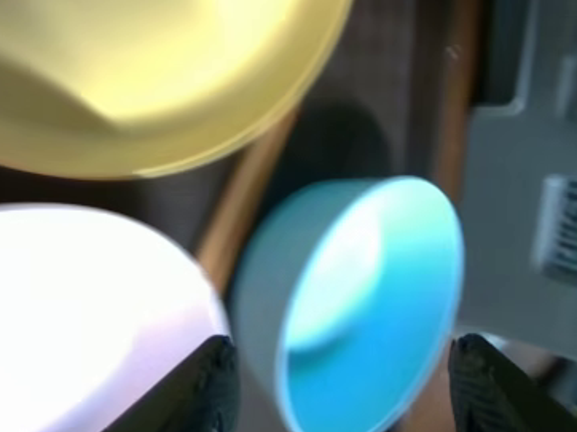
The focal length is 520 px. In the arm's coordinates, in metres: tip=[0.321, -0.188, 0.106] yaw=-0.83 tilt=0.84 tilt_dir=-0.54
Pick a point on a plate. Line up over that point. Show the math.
Plate: at (83, 34)
Spot straight below the gripper: (144, 255)
Offset right in the image ~ 0.004 m
Offset up in the image ~ 0.060 m
Image right, in the arm's axes = (cos(yaw), sin(yaw)) = (cos(-0.83), sin(-0.83)) = (0.675, -0.738)
Image up, in the arm's axes = (-sin(yaw), cos(yaw)) = (0.738, 0.675)
Move = offset right * image right + offset up * image up = 0.004 * (0.675, -0.738) + 0.060 * (0.738, 0.675) = (0.047, 0.038) m
New position = tip + move = (0.321, -0.188) + (0.047, 0.038) = (0.368, -0.150) m
Distance to move = sqrt(0.047**2 + 0.038**2) = 0.060 m
Already lined up (within 0.02 m)? 0.060 >= 0.02, so no
